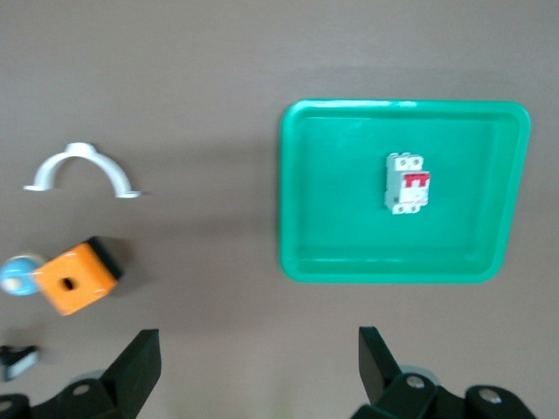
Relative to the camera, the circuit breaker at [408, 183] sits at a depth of forty-two centimetres.
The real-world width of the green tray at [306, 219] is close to thirty-four centimetres.
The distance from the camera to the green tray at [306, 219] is fifty-one centimetres.
